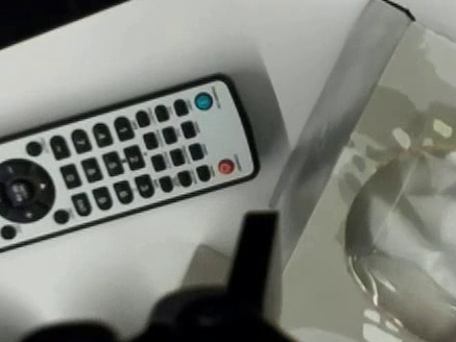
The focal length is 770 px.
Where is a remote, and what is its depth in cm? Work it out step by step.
Pixel: (130, 157)
Edges: (11, 136), (42, 239)
Apparent size = sqrt((42 - 11)**2 + (239 - 136)**2) = 108 px
True size ~ 4.6 cm
Distance from the camera = focal length * true size / apparent size = 770 * 4.6 / 108 = 32.8 cm
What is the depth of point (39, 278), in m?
0.357
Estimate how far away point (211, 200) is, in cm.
35.0
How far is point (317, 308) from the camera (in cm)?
22.1
